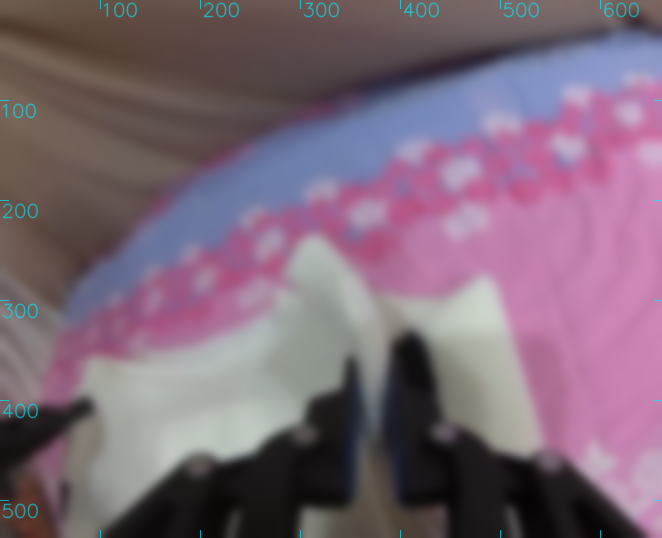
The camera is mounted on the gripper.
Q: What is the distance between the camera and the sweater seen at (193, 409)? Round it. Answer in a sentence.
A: The sweater seen at (193, 409) lies at roughly 24 centimetres from the camera.
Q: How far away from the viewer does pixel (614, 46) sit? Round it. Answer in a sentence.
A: The depth of pixel (614, 46) is 24 centimetres.
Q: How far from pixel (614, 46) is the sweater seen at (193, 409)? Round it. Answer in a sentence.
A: The sweater seen at (193, 409) and pixel (614, 46) sit about 61 centimetres from each other.
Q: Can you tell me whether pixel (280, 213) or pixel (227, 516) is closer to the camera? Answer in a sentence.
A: Depth-wise, of pixel (280, 213) and pixel (227, 516), the nearer is pixel (227, 516).
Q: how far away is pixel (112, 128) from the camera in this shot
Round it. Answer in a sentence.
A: In camera coordinates, pixel (112, 128) has a depth of 47 centimetres.
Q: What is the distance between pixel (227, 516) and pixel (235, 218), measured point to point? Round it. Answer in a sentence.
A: The 3D distance between pixel (227, 516) and pixel (235, 218) comes to 37 centimetres.
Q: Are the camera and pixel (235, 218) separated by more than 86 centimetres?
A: no
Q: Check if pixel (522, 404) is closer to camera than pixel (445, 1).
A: yes
